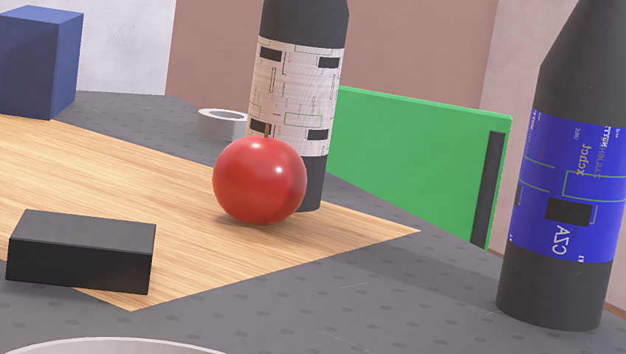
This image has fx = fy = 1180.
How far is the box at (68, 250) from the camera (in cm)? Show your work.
True span ≈ 7.1 cm
Edge pixels: (8, 243), (151, 260)
Apparent span = √((151 - 8)² + (260 - 243)²) = 144 px
Depth = focal length · true span / apparent span = 1180 · 7.1 / 144 = 58.2 cm
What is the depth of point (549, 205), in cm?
63.7
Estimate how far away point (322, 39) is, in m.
0.793
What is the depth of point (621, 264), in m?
4.039
